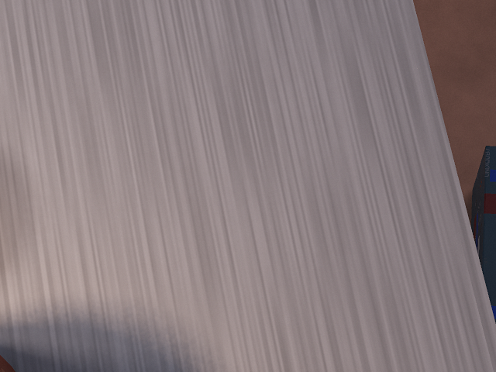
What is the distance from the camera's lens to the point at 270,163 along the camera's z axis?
410 millimetres

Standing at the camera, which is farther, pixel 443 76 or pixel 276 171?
pixel 443 76

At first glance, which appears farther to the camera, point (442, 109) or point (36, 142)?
point (442, 109)

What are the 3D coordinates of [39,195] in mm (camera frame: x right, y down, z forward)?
(-64, 3, 411)

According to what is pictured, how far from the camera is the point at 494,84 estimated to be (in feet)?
2.881

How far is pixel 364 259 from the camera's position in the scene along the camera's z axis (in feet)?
1.307

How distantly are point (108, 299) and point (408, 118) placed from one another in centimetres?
10.7

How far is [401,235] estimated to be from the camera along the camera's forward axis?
400 millimetres

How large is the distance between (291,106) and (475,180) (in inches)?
17.34

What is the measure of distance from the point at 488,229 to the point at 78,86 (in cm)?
39.2

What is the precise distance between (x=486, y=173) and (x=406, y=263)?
38.5 centimetres

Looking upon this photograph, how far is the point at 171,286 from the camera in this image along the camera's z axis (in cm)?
40.0

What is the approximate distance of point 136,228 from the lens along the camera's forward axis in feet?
1.332

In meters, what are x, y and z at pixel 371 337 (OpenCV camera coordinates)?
(0.036, 0.044, 0.391)

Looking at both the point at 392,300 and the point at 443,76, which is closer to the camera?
the point at 392,300

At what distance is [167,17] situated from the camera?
1.403 feet

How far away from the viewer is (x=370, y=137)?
0.410m

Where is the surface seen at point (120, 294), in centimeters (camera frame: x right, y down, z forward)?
(-3.8, 3.3, 40.0)

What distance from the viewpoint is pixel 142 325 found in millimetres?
397

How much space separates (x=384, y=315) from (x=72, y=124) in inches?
4.49
